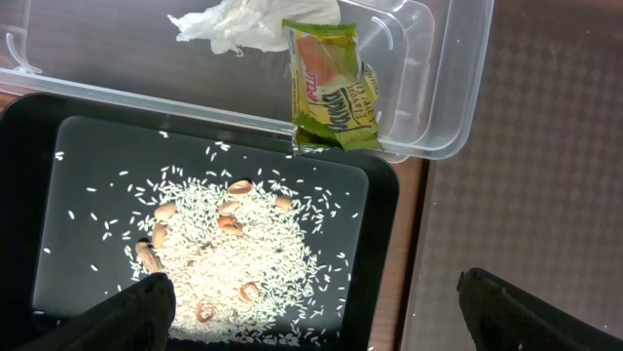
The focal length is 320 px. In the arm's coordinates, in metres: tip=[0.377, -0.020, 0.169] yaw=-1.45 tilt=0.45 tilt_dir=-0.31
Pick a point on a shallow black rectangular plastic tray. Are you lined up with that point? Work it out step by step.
Shallow black rectangular plastic tray: at (33, 118)
Spot straight below the gripper: (271, 206)
Gap right in the picture: about -0.159 m
Gap up in the picture: about 0.066 m
Picture right, in the arm's axes = (cos(yaw), sin(yaw)) = (cos(-1.45), sin(-1.45)) = (0.121, -0.993)
Picture up, in the arm's axes = (-sin(yaw), cos(yaw)) = (0.993, 0.121)
Move = gap right * picture right + gap up * picture up = -0.159 * (0.121, -0.993) + 0.066 * (0.993, 0.121) = (0.046, 0.166) m
New position = tip + move = (0.377, -0.020) + (0.046, 0.166) = (0.423, 0.146) m
Distance to move = sqrt(0.046^2 + 0.166^2) = 0.172 m
Lined up (within 0.02 m)? 0.172 >= 0.02, so no
